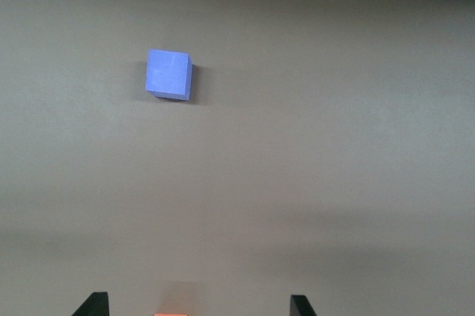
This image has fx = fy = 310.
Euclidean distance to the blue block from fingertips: 38.6cm
